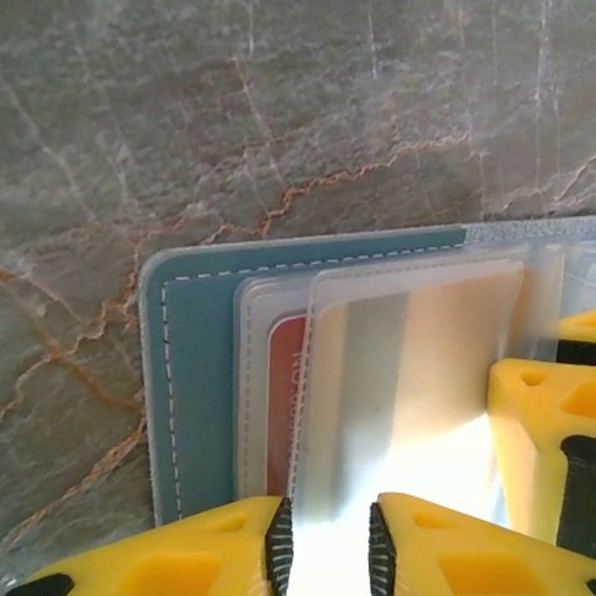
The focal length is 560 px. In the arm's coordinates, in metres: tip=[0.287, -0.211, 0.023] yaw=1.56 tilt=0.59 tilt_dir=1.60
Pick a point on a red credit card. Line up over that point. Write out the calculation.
Red credit card: at (288, 332)
Spot straight below the gripper: (308, 496)
Gap right in the picture: about 0.000 m
Gap up in the picture: about 0.032 m
Picture right, in the arm's axes = (cos(yaw), sin(yaw)) = (cos(1.56), sin(1.56)) = (0.011, 1.000)
Picture up, in the arm's axes = (-sin(yaw), cos(yaw)) = (-1.000, 0.011)
Move = gap right * picture right + gap up * picture up = 0.000 * (0.011, 1.000) + 0.032 * (-1.000, 0.011) = (-0.032, 0.000) m
Target = tip + move = (0.287, -0.211) + (-0.032, 0.000) = (0.255, -0.211) m
Distance to move = sqrt((-0.032)^2 + 0.000^2) = 0.032 m
Already lined up (within 0.02 m)? 0.032 >= 0.02, so no
